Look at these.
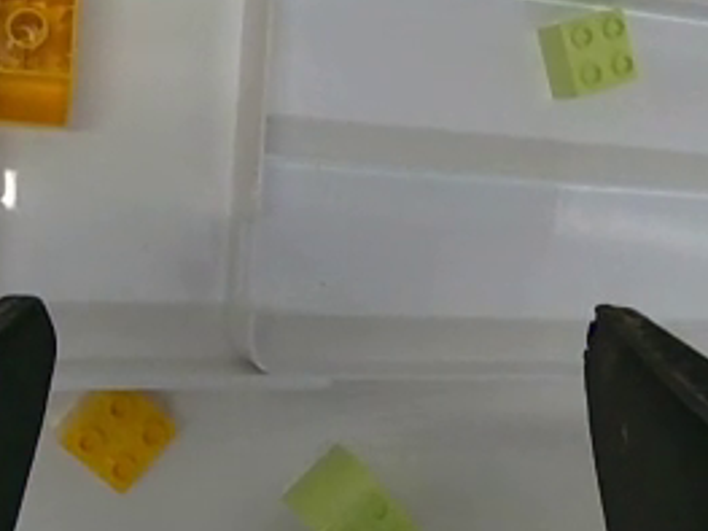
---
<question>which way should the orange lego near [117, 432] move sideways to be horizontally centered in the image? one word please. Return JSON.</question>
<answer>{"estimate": "right"}</answer>
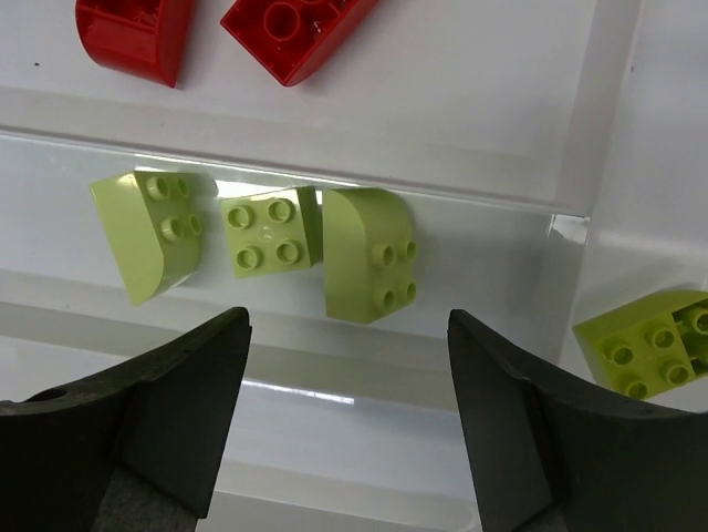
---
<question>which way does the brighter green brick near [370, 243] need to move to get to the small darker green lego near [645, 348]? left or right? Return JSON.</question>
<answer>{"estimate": "right"}</answer>
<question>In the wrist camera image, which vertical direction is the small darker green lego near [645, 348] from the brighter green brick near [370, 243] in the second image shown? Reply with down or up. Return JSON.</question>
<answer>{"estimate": "down"}</answer>
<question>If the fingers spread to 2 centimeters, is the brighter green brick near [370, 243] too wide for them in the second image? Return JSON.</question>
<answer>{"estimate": true}</answer>
